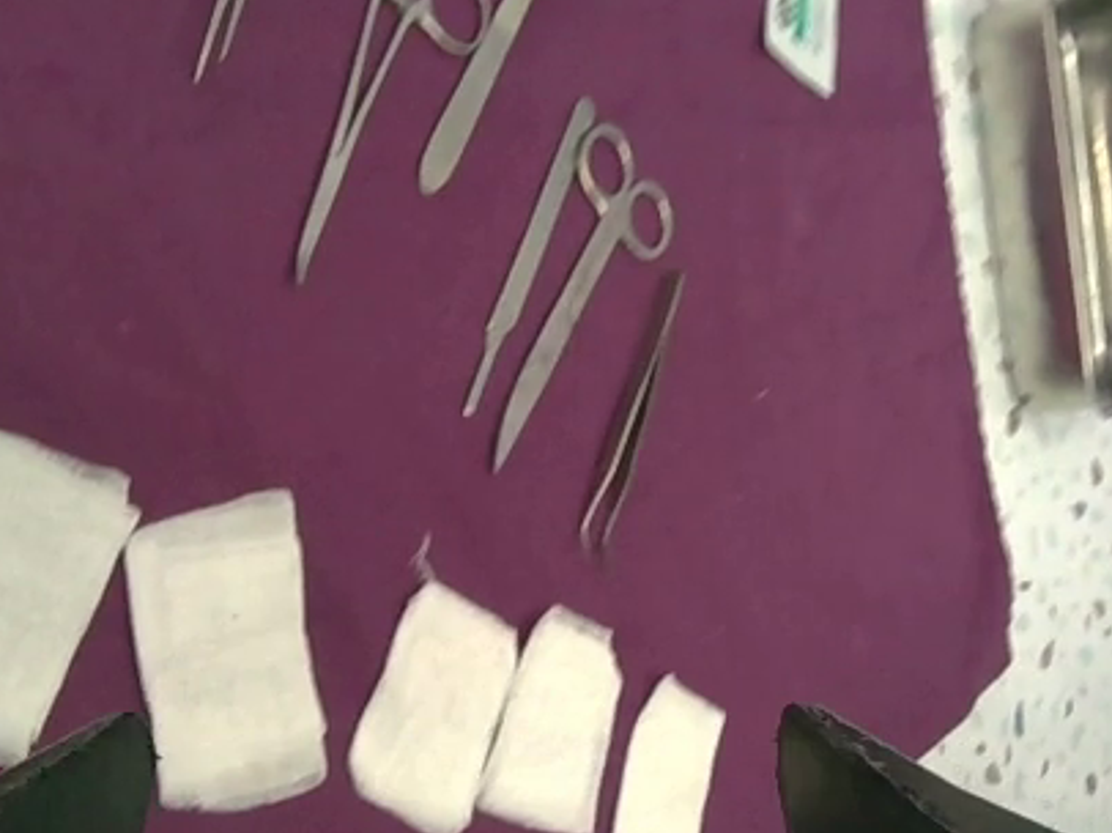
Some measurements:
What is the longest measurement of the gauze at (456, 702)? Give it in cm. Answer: At its longest, the gauze at (456, 702) measures roughly 6.6 cm.
